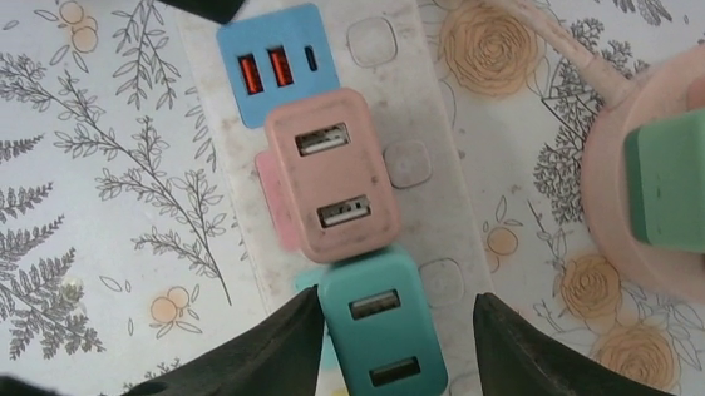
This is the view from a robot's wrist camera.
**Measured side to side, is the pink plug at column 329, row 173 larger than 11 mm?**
Yes

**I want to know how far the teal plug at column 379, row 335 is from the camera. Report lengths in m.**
About 0.123 m from the camera.

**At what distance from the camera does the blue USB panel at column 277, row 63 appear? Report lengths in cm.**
16.2 cm from the camera.

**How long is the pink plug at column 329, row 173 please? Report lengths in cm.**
It measures roughly 3.9 cm.

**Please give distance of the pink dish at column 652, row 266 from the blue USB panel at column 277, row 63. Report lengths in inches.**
About 5.9 in, straight-line.

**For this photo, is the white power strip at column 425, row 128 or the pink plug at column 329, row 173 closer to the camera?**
It looks like the pink plug is nearer.

